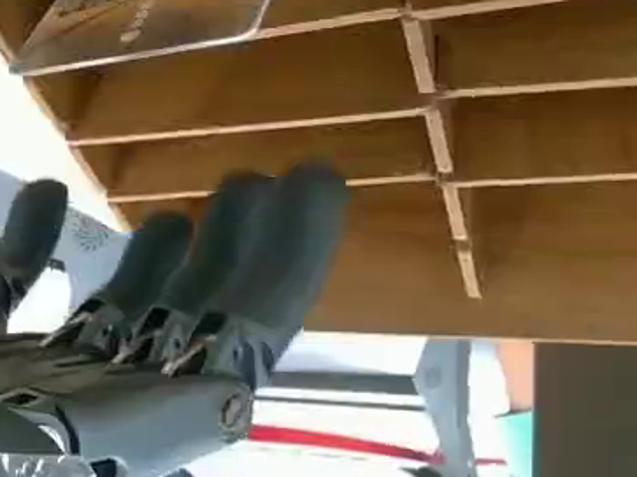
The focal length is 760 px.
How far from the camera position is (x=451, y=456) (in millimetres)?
3532

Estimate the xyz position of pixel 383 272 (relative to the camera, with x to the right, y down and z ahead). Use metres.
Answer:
(0.019, 0.010, 0.245)

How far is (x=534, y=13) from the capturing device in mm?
173

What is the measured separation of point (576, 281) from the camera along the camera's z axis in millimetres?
228

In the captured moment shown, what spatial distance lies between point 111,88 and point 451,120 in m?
0.093

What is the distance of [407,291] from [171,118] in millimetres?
91

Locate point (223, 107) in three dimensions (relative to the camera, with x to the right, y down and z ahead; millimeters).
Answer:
(-25, -34, 193)

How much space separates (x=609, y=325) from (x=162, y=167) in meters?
0.130

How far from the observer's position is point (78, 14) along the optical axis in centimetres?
14.4

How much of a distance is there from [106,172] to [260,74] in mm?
61

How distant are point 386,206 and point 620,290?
0.069 m

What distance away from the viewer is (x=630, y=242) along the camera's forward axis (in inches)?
8.95

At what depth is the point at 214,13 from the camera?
0.130 meters

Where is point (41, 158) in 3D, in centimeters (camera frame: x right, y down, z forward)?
(-19.2, -5.5, 50.2)

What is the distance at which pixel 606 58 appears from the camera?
165 millimetres

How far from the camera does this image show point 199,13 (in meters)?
0.131

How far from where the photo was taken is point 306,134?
0.693 ft
